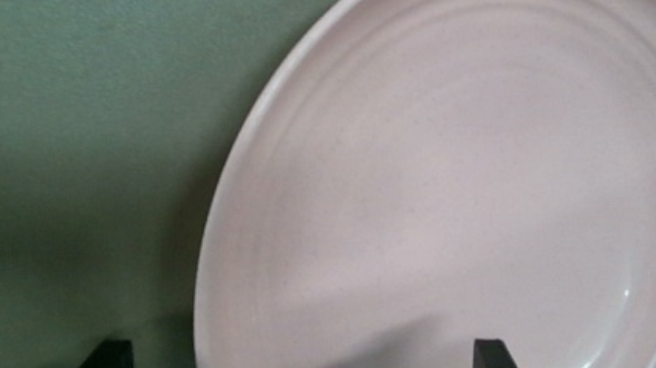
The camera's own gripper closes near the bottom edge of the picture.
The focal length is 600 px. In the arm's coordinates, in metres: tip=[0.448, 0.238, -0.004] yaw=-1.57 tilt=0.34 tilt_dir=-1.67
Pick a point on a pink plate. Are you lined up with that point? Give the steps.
Pink plate: at (509, 200)
Going straight down, the gripper lands at: (303, 354)
Gap right in the picture ≈ 0.068 m
Gap up in the picture ≈ 0.036 m
Picture right, in the arm's axes = (cos(yaw), sin(yaw)) = (cos(-1.57), sin(-1.57)) = (0.001, -1.000)
Picture up, in the arm's axes = (-sin(yaw), cos(yaw)) = (1.000, 0.001)
Move = gap right × picture right + gap up × picture up = 0.068 × (0.001, -1.000) + 0.036 × (1.000, 0.001) = (0.036, -0.068) m
Goal = tip + move = (0.448, 0.238) + (0.036, -0.068) = (0.484, 0.170) m
Distance to move = √(0.036² + (-0.068)²) = 0.077 m
Lined up (within 0.02 m)? 0.077 ≥ 0.02, so no
